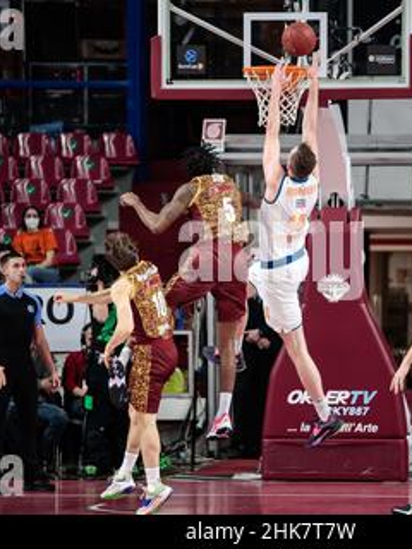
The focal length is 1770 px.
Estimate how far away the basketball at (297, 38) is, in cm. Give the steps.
Opposite edges: (281, 39), (317, 39)
Actual size: about 27.3 cm
Size in pixels = 317 - 281 = 36 px
Depth = focal length * actual size / size in pixels = 1770 * 27.3 / 36 = 1342.2 cm
